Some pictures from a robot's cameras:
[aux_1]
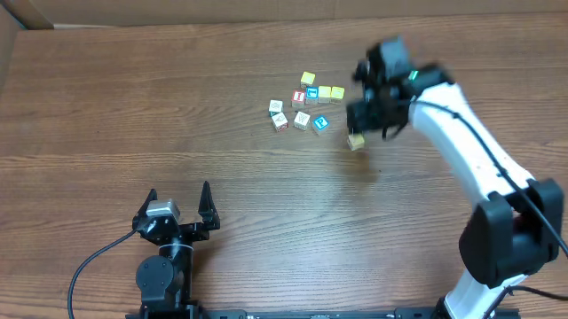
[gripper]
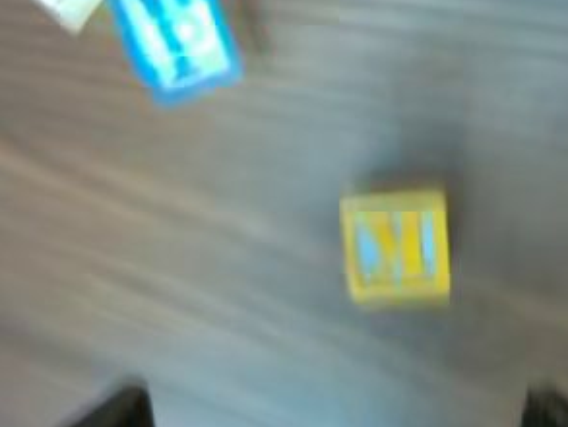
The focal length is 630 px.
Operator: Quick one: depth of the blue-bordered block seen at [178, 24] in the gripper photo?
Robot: Approximately 0.197 m.
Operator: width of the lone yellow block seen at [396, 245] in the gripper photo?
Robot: It's about 0.032 m across.
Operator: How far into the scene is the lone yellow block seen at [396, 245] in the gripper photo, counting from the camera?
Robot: Estimated at 0.192 m.
